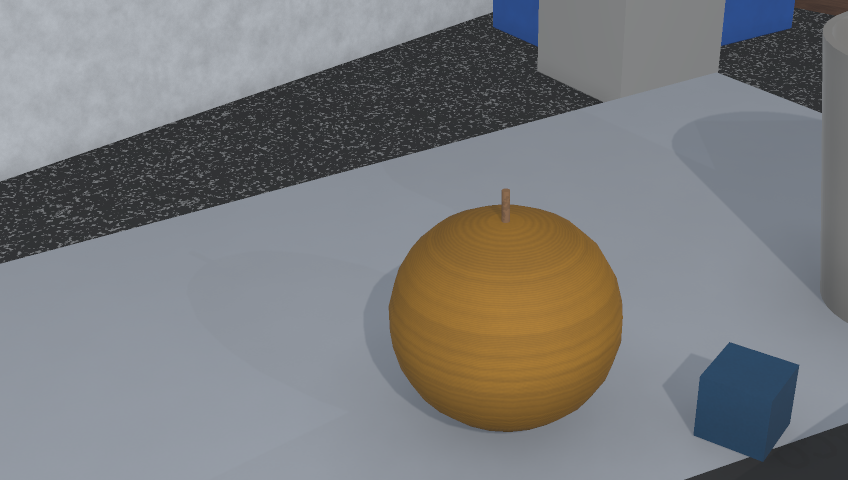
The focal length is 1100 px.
> How far is the cube near (x=745, y=400) from where the picture was taken in cm?
32.3
> How far is the spot at (x=461, y=356) from where the picture was taken in cm?
31.1
> How far is the spot at (x=733, y=298) from where the picture was taken in cm?
41.1
